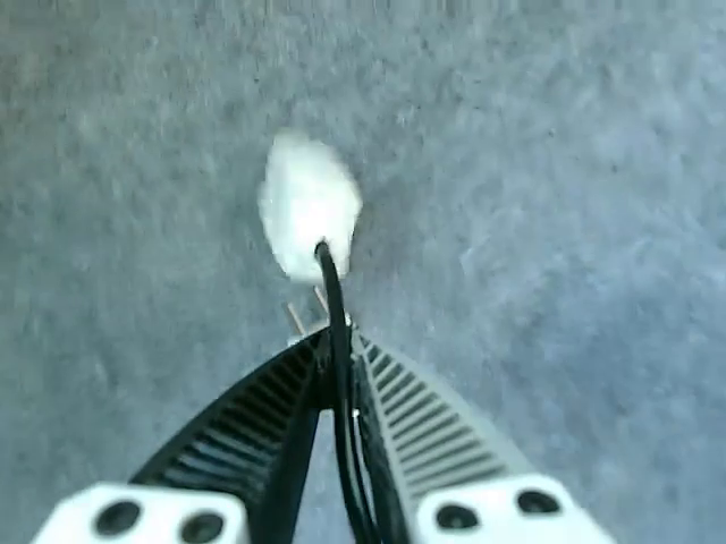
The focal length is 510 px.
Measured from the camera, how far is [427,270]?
0.587 feet

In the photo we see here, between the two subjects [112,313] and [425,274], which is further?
[112,313]

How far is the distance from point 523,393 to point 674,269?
6.4cm

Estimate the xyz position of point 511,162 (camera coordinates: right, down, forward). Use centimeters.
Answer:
(4.8, -3.6, 16.6)

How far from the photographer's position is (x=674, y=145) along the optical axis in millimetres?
156

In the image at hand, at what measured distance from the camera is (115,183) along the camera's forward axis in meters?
0.19

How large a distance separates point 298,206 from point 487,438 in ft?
0.35

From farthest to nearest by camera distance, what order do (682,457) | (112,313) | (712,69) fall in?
(112,313) → (682,457) → (712,69)

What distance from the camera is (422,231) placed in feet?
0.58

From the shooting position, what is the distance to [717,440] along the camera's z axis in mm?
173

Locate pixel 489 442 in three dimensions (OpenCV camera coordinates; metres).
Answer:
(0.022, 0.029, 0.088)

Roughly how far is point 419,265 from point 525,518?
0.11m

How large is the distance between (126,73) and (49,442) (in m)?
0.16

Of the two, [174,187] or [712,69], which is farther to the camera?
[174,187]

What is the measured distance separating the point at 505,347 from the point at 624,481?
2.52 inches

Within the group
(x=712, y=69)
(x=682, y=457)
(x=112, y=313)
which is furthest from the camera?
(x=112, y=313)

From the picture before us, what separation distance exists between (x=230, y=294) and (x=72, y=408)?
93mm

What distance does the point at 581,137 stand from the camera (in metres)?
0.16

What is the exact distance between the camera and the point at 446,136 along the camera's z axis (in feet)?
0.55

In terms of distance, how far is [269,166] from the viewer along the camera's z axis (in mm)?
181

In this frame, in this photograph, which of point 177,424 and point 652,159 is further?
point 177,424

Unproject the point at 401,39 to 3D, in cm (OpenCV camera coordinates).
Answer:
(1.2, -7.5, 16.4)

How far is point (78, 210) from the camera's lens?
19.9cm
